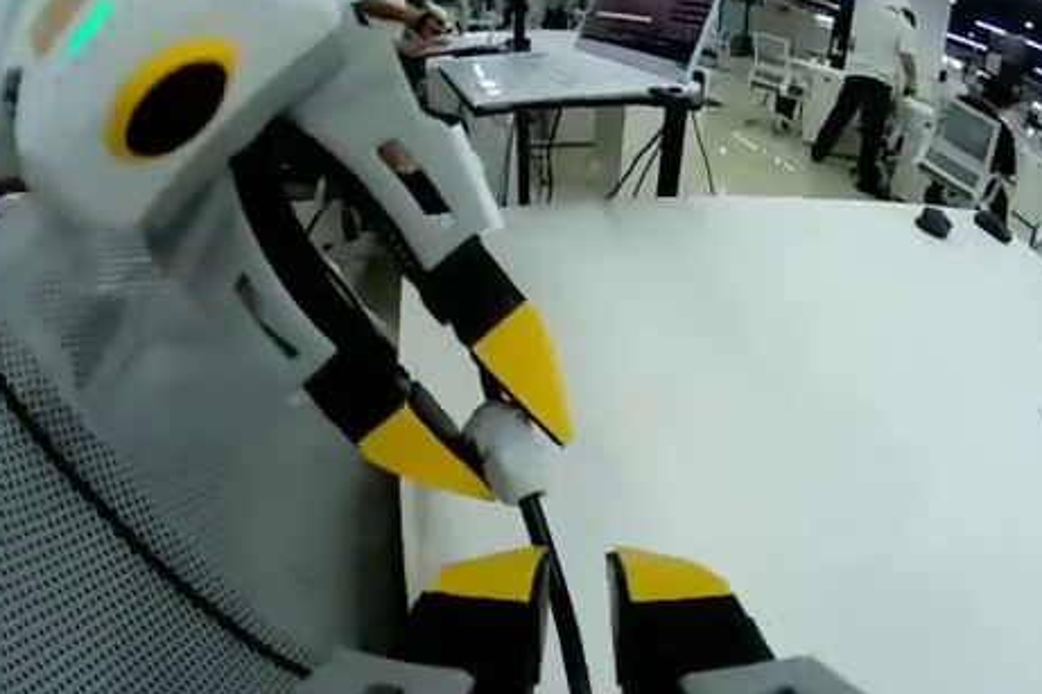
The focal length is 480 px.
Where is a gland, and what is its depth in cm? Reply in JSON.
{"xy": [507, 450], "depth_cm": 13.4}
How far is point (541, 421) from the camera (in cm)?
13.8
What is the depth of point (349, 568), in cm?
20.8
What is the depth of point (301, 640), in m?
0.15
